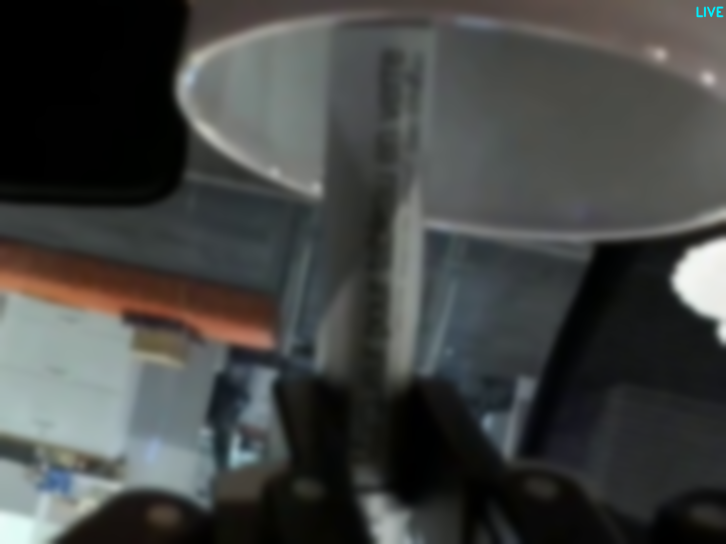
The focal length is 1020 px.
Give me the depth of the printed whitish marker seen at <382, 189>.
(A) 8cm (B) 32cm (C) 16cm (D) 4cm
C
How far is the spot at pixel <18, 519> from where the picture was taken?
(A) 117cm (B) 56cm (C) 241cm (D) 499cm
D
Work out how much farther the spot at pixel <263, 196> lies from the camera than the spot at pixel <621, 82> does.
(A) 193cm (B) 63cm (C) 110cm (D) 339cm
D
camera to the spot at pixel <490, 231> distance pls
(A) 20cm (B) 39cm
A
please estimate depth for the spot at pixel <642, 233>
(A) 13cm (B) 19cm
B
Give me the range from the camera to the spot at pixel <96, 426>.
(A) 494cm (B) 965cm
A
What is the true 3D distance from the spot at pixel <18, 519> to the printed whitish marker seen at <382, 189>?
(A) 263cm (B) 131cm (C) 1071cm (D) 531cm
D
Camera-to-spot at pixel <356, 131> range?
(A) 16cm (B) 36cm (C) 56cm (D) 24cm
A
